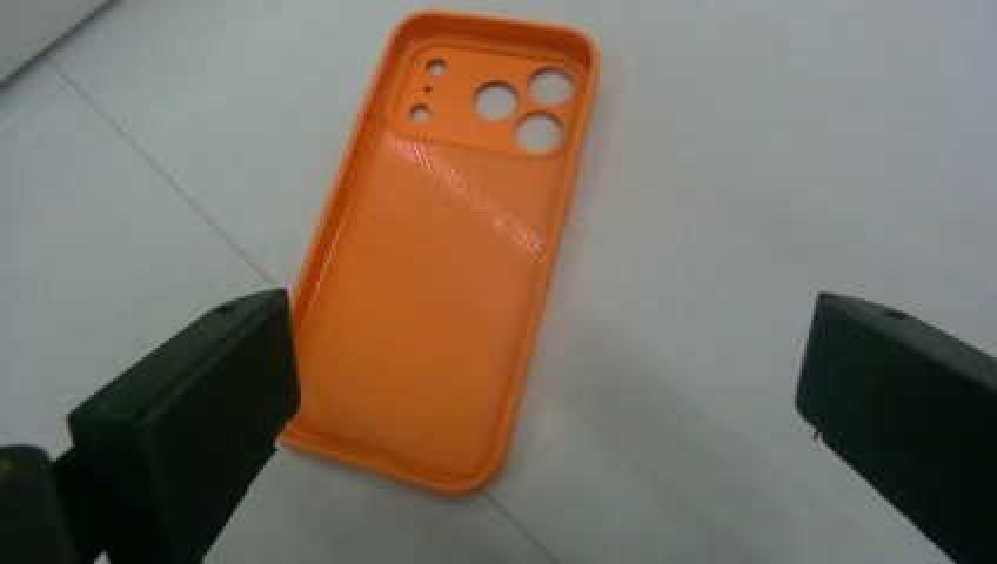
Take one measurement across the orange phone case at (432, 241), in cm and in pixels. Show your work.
True size ≈ 7.7 cm
Edges: (324, 214), (552, 271)
Apparent size = √((552 - 324)² + (271 - 214)²) = 235 px
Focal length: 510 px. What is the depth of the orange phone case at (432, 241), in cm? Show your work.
Depth = focal length × true size / apparent size = 510 × 7.7 / 235 = 16.7 cm
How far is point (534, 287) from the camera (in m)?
0.158
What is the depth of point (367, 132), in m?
0.181
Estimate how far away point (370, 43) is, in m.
0.199
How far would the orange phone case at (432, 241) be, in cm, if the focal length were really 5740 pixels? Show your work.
Depth = focal length × true size / apparent size = 5740 × 7.7 / 235 = 188.1 cm
